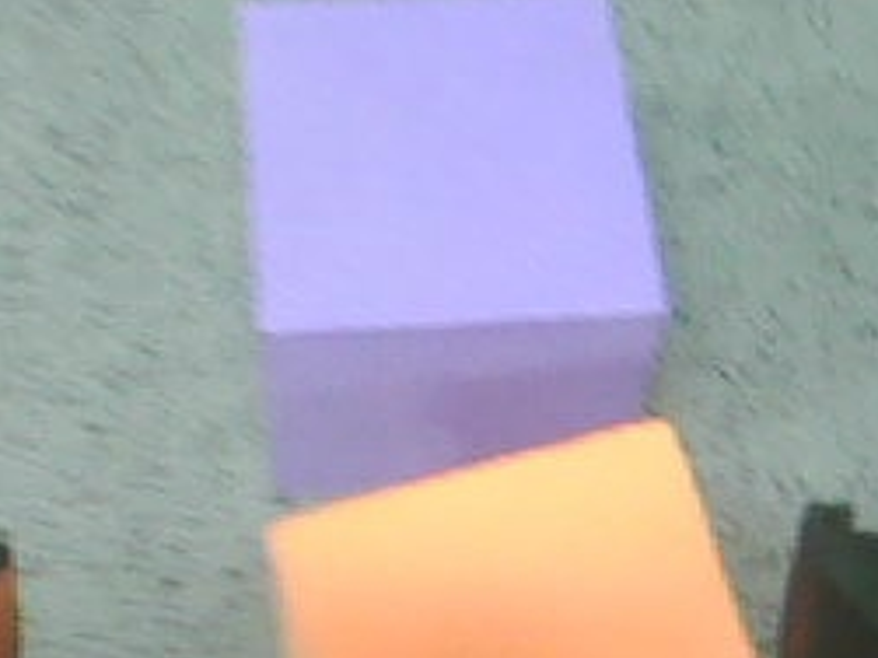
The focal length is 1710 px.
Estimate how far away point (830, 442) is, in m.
0.307
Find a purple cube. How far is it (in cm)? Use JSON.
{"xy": [463, 295], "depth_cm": 25.3}
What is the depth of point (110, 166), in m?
0.335
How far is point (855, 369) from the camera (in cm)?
31.5
